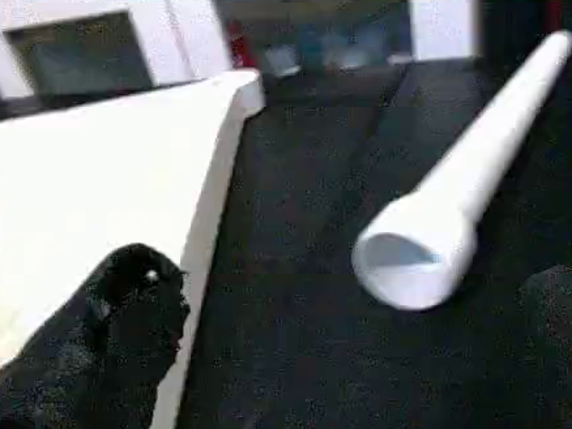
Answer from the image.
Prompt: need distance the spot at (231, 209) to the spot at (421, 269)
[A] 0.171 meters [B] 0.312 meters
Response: A

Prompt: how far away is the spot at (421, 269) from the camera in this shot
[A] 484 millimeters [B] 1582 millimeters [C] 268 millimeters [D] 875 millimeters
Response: C

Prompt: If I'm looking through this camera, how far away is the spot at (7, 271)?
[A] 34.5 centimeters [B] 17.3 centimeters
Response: A

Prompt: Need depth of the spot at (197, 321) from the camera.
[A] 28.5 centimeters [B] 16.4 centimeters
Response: A

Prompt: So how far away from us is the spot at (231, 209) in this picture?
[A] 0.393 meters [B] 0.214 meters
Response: A

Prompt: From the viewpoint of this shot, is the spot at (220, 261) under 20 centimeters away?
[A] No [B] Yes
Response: A

